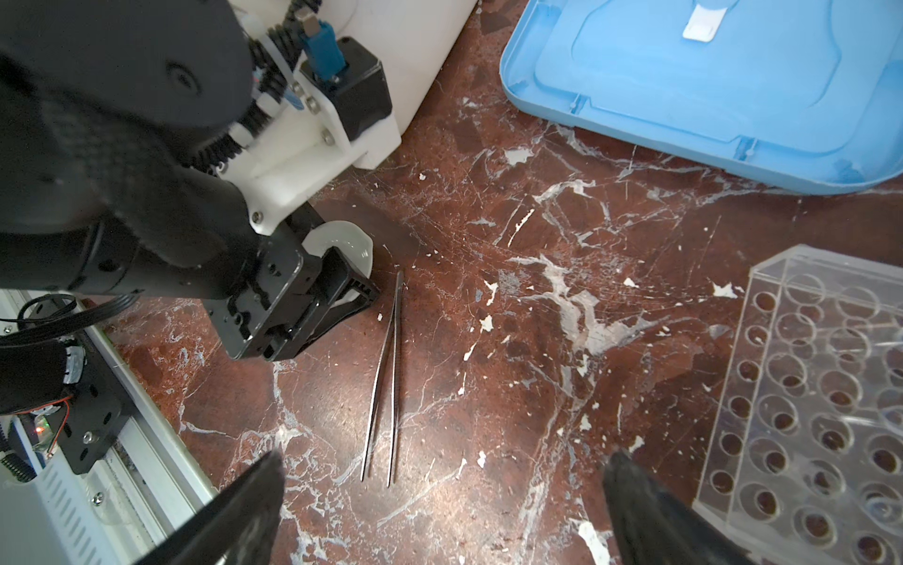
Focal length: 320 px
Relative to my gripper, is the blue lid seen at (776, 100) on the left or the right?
right
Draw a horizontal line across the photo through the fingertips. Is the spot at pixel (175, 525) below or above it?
below
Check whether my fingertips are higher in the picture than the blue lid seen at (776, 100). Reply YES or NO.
NO
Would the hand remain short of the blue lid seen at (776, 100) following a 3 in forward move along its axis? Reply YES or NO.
YES
